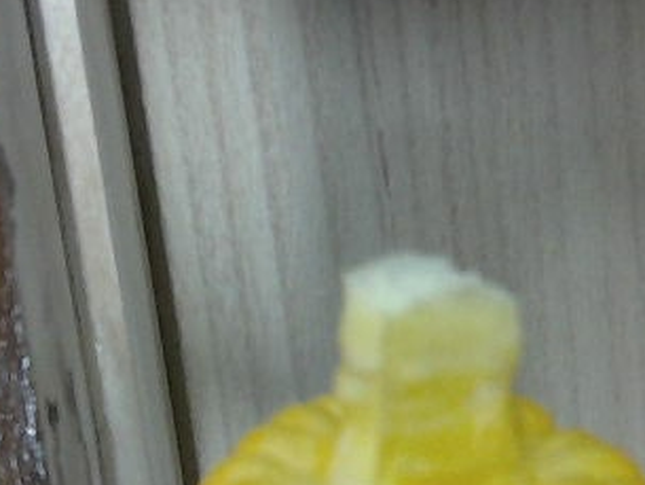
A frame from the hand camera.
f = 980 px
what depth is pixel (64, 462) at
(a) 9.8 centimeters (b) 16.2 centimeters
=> (b) 16.2 centimeters
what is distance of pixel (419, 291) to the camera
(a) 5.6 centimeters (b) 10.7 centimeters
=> (b) 10.7 centimeters
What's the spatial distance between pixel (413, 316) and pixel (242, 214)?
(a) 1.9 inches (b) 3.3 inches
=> (b) 3.3 inches
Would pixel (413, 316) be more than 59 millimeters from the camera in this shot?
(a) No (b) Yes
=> (b) Yes
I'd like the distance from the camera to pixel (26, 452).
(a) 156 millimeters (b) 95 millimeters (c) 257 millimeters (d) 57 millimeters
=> (a) 156 millimeters
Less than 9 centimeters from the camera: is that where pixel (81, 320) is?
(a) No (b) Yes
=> (a) No
